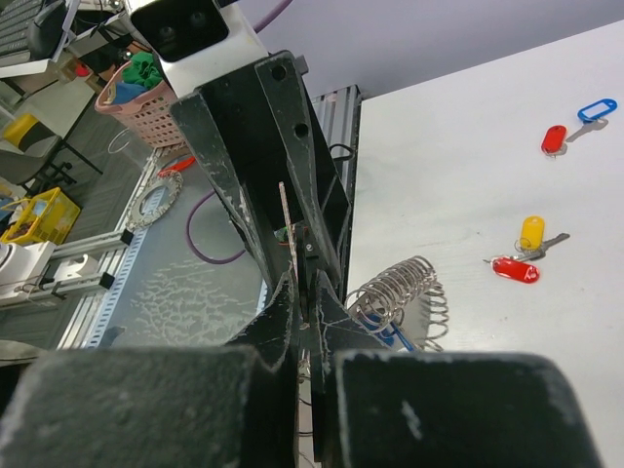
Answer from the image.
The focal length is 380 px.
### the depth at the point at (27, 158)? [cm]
278.8 cm

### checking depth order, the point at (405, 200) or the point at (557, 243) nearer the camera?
the point at (557, 243)

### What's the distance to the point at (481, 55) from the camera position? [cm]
69.4 cm

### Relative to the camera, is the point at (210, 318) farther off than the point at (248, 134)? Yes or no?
yes

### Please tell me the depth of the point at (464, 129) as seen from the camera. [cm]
58.8 cm

